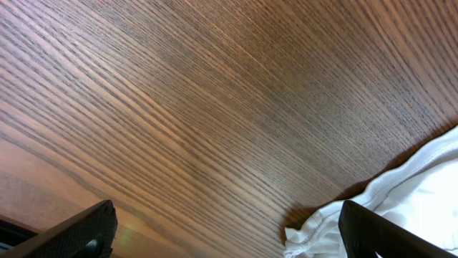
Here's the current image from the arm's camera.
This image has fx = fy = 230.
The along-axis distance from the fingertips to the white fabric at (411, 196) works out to 8.1 cm.
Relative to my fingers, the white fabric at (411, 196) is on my right.
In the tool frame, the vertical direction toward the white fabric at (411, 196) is down.
